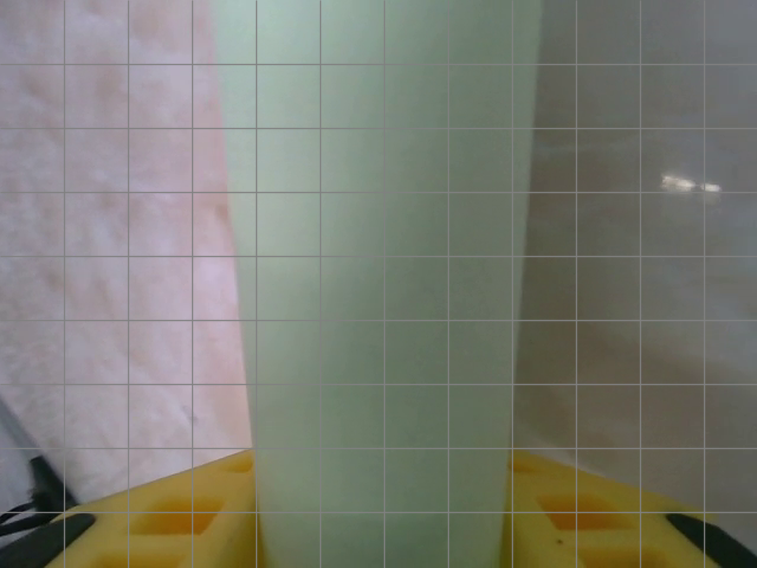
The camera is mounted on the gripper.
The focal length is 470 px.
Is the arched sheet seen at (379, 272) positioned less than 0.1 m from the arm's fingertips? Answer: yes
